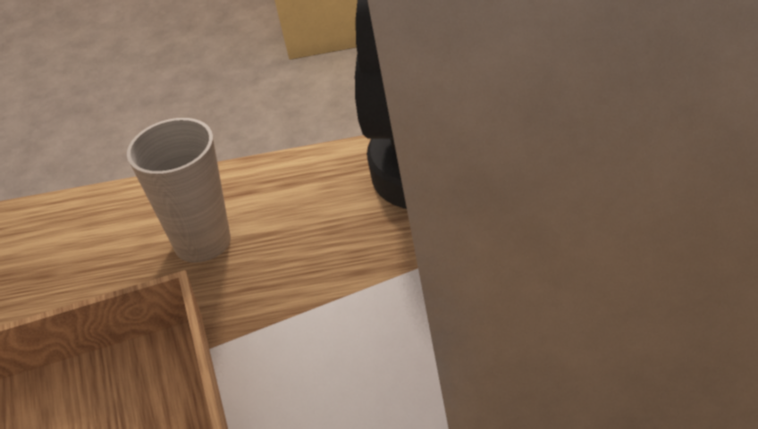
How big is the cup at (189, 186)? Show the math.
Real size ~ 12.7 cm
Opposite edges: (158, 123), (222, 251)
Apparent size = sqrt((222 - 158)**2 + (251 - 123)**2) = 143 px
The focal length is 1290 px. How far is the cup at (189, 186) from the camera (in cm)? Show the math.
Depth = focal length * real size / apparent size = 1290 * 12.7 / 143 = 114.6 cm
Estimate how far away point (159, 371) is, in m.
1.048
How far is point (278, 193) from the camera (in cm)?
119.9
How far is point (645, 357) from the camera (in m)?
0.795
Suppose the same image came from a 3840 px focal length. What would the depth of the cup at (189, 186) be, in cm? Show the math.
Depth = focal length * real size / apparent size = 3840 * 12.7 / 143 = 341.0 cm
